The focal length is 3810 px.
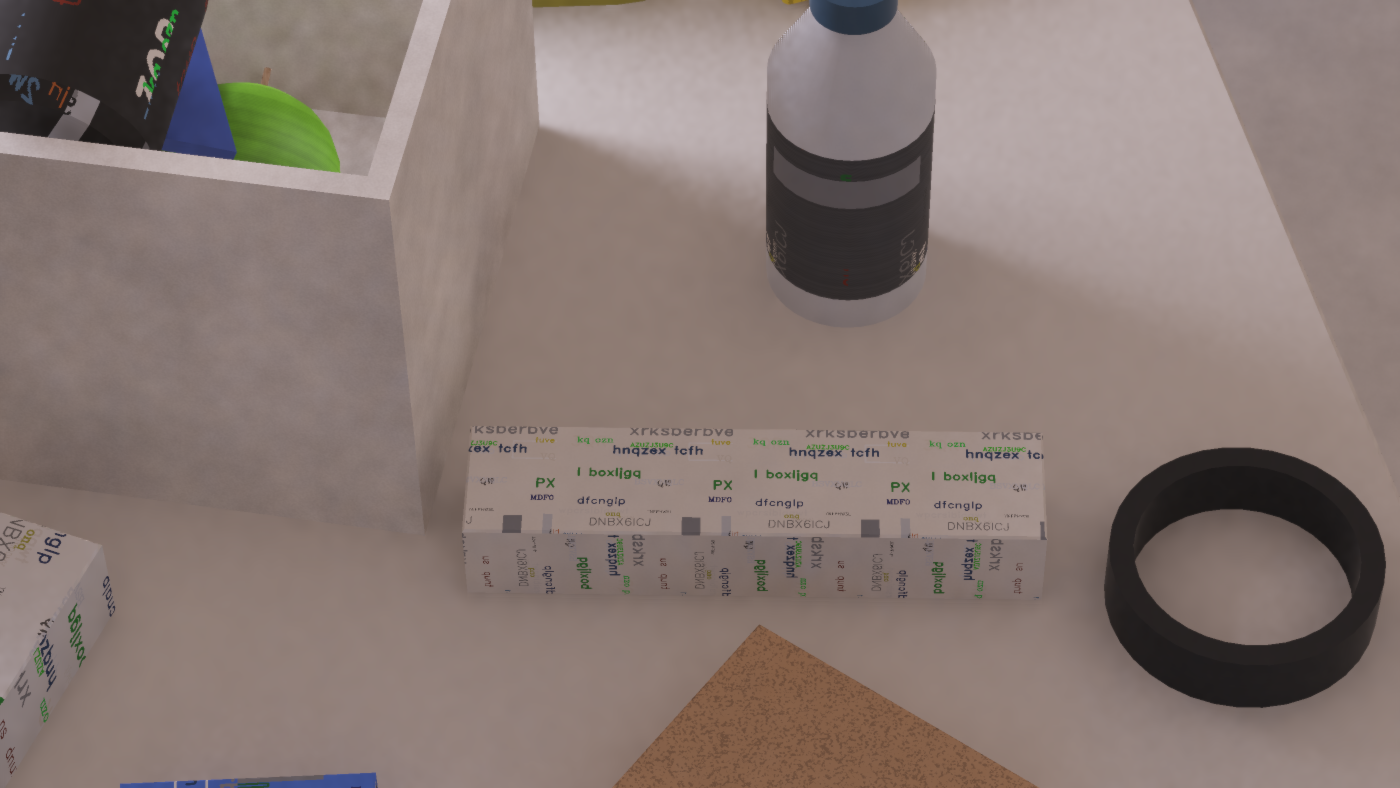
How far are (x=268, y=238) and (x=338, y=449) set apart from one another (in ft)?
0.342

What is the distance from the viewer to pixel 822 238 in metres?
1.342

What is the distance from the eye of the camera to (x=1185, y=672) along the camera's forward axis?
1.262 m

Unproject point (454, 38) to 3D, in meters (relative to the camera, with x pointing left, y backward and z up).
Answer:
(0.081, -1.258, 0.117)

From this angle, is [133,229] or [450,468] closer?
[133,229]

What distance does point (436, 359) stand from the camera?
1.297 m

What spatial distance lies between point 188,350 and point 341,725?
0.134 metres

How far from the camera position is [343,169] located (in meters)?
1.425

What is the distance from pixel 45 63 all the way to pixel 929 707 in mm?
358

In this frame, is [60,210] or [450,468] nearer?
[60,210]

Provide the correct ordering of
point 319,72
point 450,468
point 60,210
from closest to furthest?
point 60,210
point 450,468
point 319,72

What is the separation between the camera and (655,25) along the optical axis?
1.477m

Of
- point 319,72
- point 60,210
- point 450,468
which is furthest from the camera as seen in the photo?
point 319,72

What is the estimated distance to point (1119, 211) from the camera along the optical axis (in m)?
1.411

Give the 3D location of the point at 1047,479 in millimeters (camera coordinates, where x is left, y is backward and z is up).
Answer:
(-121, -1330, -30)

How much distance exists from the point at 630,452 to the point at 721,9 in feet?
0.836

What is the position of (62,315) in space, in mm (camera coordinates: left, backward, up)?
(211, -1259, 26)

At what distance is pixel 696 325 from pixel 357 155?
152 mm

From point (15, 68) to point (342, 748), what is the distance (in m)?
0.247

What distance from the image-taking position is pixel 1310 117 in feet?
8.052

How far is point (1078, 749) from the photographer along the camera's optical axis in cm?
125.6

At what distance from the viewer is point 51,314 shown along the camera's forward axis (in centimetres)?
125.9
